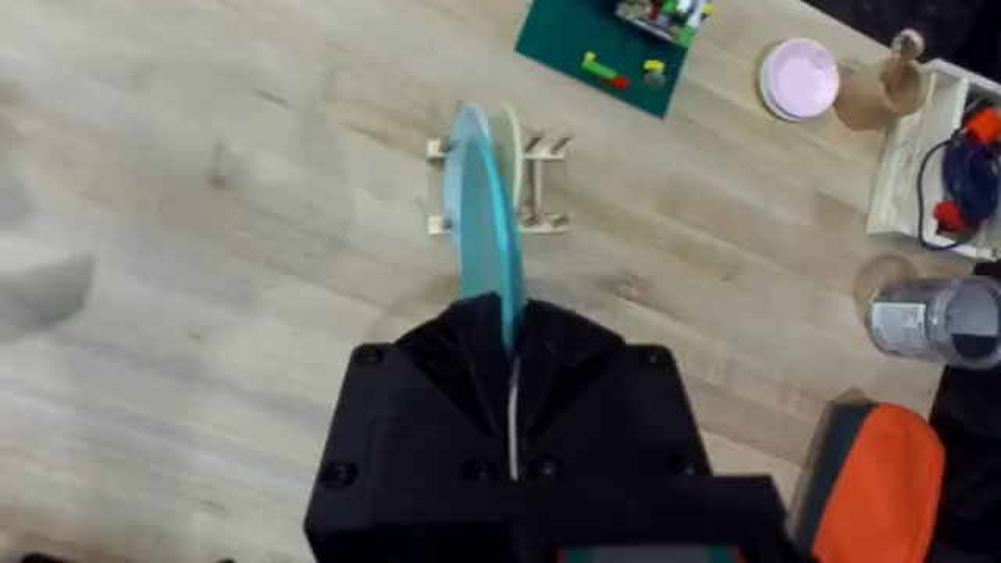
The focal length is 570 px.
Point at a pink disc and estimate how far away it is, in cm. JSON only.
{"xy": [801, 78], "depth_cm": 58.3}
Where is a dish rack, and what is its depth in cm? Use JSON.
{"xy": [538, 199], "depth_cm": 52.9}
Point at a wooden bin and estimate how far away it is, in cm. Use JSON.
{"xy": [917, 149], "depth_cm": 59.2}
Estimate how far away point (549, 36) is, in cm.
54.3
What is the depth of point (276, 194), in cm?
49.4
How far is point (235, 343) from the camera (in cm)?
48.4
